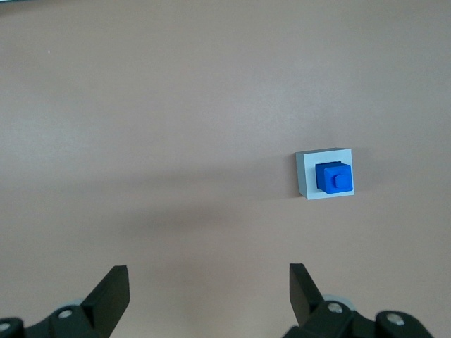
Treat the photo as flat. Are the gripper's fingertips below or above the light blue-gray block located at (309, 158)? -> below
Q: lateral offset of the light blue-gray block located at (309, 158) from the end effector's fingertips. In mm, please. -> right: 162
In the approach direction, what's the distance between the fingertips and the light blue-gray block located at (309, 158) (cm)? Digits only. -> 37.2
